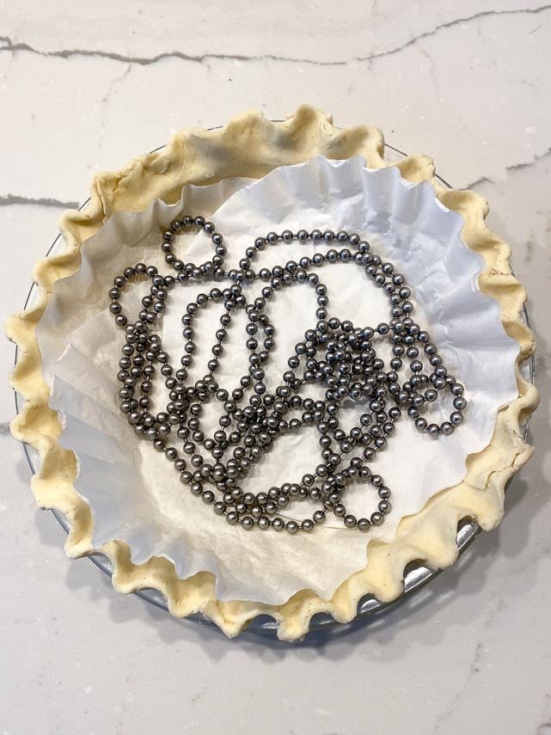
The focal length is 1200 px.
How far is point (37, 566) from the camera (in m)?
0.62
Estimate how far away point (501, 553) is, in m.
0.62
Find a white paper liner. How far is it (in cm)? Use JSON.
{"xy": [243, 216], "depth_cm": 61.1}
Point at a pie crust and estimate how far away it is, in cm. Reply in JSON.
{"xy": [255, 161], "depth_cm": 58.9}
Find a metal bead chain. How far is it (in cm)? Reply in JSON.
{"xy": [287, 401], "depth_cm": 60.0}
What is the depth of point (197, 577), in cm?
54.0
